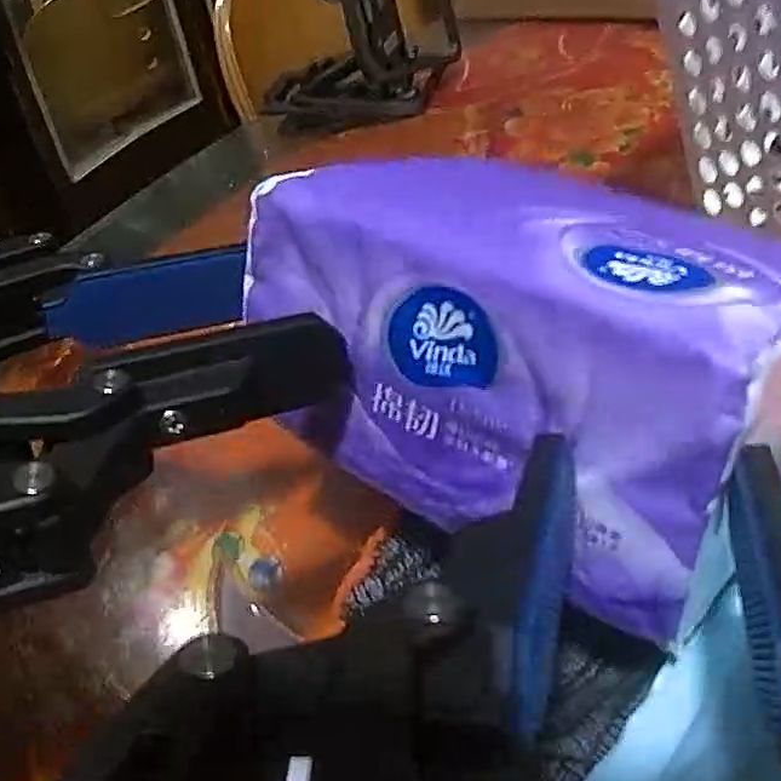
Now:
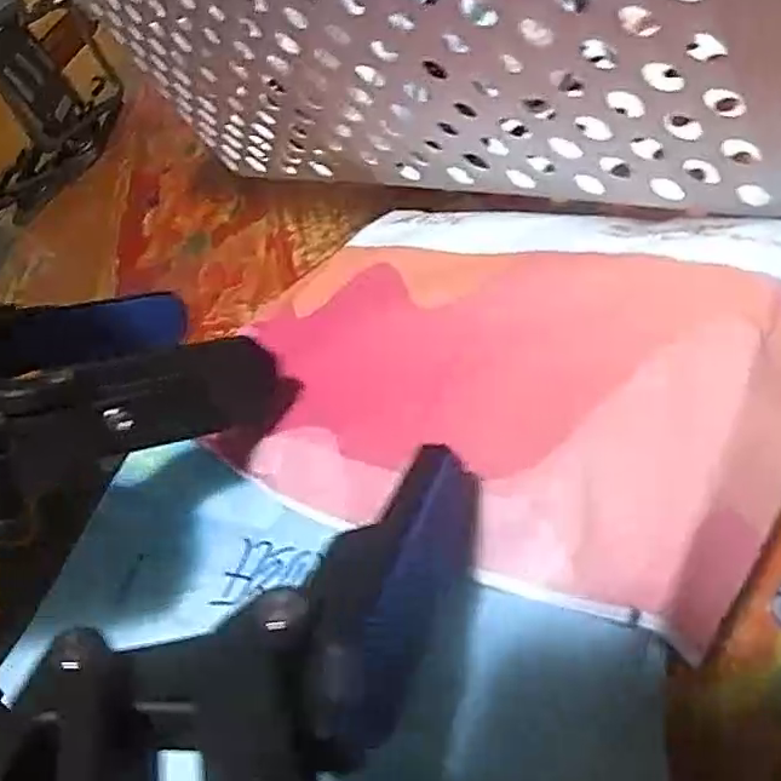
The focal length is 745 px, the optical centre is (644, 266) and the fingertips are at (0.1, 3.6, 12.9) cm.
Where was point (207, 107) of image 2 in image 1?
[734, 136]
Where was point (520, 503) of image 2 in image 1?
out of view
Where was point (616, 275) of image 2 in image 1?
out of view
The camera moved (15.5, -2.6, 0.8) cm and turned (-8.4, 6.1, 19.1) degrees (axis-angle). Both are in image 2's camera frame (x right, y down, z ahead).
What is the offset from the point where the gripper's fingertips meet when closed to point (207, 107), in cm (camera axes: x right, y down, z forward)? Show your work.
Same point in image 1: (734, 136)
Lens distortion: too large to triangulate
Depth ≈ 23.6 cm
Right of the camera ≈ -16.1 cm
Down from the camera ≈ -5.9 cm
Offset = (right, down, depth) - fingertips = (-16.1, -5.9, 23.6) - (0.1, 3.6, 12.9) = (-16.2, -9.5, 10.7) cm
Between the fingers? no
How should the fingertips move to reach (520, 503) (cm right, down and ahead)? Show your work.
Same point in image 1: out of view, so can't triangulate
Depth ≈ 12.1 cm
Right of the camera ≈ -2.1 cm
Down from the camera ≈ 4.0 cm
Offset = (right, down, depth) - fingertips = (-2.1, 4.0, 12.1) - (0.1, 3.6, 12.9) = (-2.2, 0.4, -0.8) cm
Between the fingers? maybe
